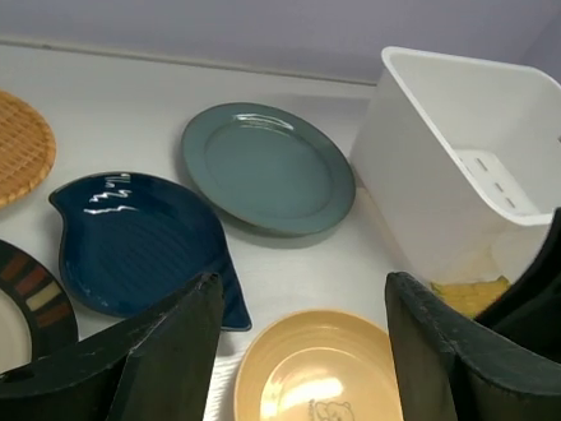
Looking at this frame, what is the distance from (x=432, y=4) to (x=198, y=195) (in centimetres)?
52.3

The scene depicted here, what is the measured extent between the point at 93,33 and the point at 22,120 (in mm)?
204

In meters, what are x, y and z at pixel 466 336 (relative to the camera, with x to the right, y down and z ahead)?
(0.034, 0.023, 0.089)

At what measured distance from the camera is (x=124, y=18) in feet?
2.203

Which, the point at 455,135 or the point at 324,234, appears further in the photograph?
the point at 455,135

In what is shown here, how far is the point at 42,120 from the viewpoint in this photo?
0.531 m

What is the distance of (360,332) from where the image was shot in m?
0.496

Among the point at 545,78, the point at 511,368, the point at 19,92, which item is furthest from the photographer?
the point at 545,78

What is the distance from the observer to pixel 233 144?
0.631m

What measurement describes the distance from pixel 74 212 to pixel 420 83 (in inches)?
17.41

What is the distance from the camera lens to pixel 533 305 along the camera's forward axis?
0.875 feet

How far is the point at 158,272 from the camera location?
0.470 metres

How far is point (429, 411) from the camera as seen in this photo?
0.297 feet

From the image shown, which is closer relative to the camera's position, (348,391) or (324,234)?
(348,391)

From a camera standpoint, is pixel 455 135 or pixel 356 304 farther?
pixel 455 135

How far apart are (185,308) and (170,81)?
0.618 meters

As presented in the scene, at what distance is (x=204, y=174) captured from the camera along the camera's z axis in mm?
569

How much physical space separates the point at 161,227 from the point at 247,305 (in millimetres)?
115

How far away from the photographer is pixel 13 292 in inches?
16.14

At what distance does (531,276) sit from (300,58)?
0.600 m

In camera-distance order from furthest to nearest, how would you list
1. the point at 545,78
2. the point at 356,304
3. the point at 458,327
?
1. the point at 545,78
2. the point at 356,304
3. the point at 458,327

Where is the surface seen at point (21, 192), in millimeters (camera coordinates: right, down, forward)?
(-233, -16, 467)

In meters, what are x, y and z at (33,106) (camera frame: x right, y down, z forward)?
(-0.270, -0.114, 0.572)
